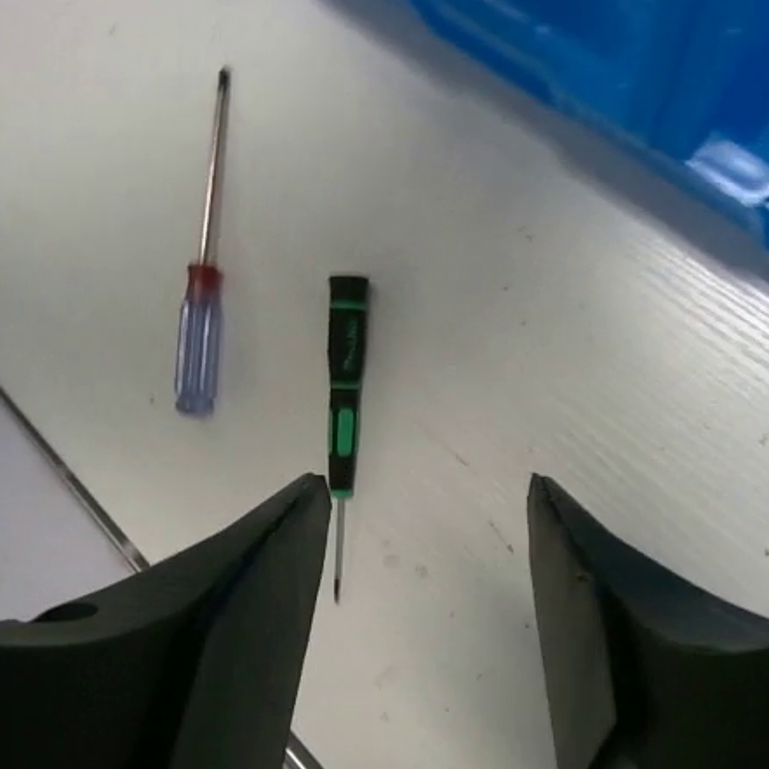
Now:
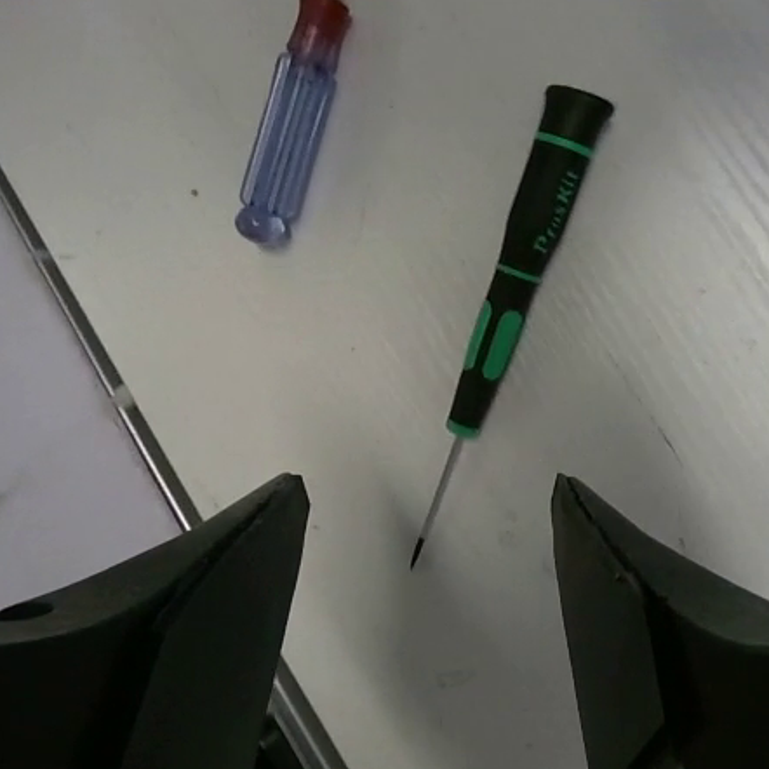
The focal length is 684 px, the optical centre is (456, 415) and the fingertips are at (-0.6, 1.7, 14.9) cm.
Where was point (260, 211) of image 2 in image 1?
[189, 395]
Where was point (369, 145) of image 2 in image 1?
[247, 340]
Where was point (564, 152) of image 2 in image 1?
[348, 311]
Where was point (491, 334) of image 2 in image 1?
[336, 426]
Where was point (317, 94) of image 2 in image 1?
[209, 320]
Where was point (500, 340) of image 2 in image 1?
[343, 428]
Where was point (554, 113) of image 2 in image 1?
[335, 293]
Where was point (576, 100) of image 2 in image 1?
[344, 282]
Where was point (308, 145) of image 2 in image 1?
[211, 350]
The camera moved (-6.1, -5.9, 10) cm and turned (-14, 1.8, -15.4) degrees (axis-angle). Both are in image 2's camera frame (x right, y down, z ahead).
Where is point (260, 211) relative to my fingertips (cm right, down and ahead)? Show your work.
Match in image 1: (189, 395)
Lens distortion: small
Corrected for the turn = (189, 395) rotated by (14, -1.8, 15.4) degrees = (189, 144)
Shift in x = 189 - 260 = -71 px
Pixels from centre = 189 - 456 = -267 px
Depth = (focal length * move right - pixels from centre * move ahead) / shift = (684 * (-6.1) - (-267) * 10) / (-71) = (-4172.4 - (-2670)) / (-71) = -1502.4 / (-71) = 21.2 cm
Right of the camera = (x - centre x) * depth / focal length = (260 - 456) * 21.2 / 684 = -6.1 cm
Down from the camera = (y - centre y) * depth / focal length = (211 - 415) * 21.2 / 684 = -6.3 cm
From the fingertips = (right, down, depth) - fingertips = (-6.1, -6.3, 21.2) - (-0.6, 1.7, 14.9) = (-5.5, -8.0, 6.3) cm
Would the fingertips close on that exact spot? no
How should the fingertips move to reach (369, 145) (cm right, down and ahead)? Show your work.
Match in image 1: (247, 340)
Lens distortion: small
Corrected for the turn = (247, 340) rotated by (14, -1.8, 15.4) degrees = (261, 101)
Shift in x = 261 - 369 = -108 px
Pixels from centre = 261 - 456 = -195 px
Depth = (focal length * move right - pixels from centre * move ahead) / shift = (684 * (-6.1) - (-195) * 10) / (-108) = (-4172.4 - (-1950)) / (-108) = -2222.4 / (-108) = 20.6 cm
Right of the camera = (x - centre x) * depth / focal length = (369 - 456) * 20.6 / 684 = -2.6 cm
Down from the camera = (y - centre y) * depth / focal length = (145 - 415) * 20.6 / 684 = -8.1 cm
From the fingertips = (right, down, depth) - fingertips = (-2.6, -8.1, 20.6) - (-0.6, 1.7, 14.9) = (-2.0, -9.8, 5.7) cm
Would the fingertips close on that exact spot? no
